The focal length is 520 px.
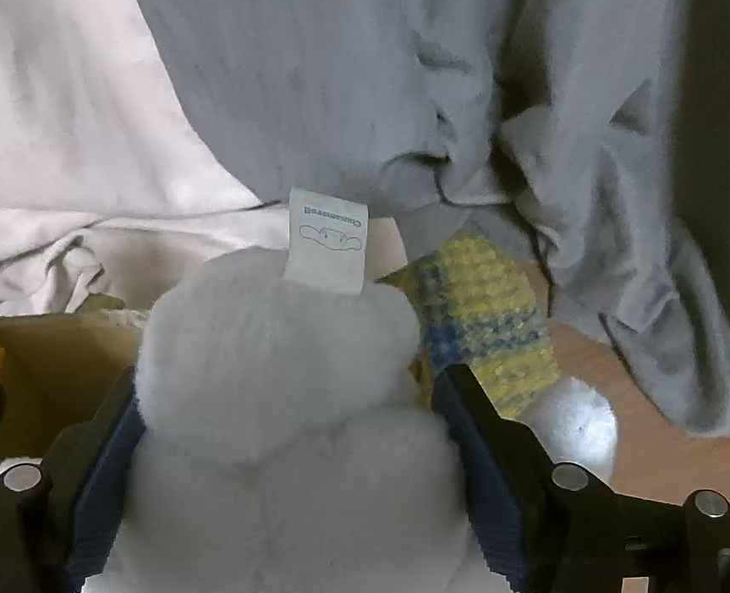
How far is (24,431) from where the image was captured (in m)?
0.260

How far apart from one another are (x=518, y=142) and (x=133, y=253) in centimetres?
32.4

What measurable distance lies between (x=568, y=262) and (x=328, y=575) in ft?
1.307

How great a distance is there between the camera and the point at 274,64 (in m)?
0.291

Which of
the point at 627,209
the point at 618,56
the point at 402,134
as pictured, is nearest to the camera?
the point at 618,56

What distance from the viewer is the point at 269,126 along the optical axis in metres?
0.351

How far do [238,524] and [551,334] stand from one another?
1.280ft

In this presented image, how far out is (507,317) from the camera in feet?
1.422

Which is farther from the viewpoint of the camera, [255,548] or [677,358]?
[677,358]

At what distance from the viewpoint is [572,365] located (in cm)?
40.6

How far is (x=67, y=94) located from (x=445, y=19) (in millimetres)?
259

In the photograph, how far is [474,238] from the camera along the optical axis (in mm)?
496

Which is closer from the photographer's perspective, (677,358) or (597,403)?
(597,403)

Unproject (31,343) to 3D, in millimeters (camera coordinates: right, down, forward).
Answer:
(-184, 31, 248)

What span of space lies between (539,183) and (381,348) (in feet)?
0.836

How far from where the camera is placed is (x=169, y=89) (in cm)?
35.5

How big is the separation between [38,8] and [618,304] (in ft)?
1.559

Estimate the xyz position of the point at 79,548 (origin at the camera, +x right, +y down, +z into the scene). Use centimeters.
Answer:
(-4.0, 3.9, 6.3)

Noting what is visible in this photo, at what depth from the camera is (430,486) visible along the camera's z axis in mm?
90

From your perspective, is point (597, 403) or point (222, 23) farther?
point (222, 23)

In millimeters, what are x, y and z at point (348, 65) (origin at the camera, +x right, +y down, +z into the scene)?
(-7, -133, 281)

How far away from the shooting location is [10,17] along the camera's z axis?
23.1cm

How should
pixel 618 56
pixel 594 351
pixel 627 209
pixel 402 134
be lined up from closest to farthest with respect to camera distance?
pixel 618 56 < pixel 402 134 < pixel 627 209 < pixel 594 351
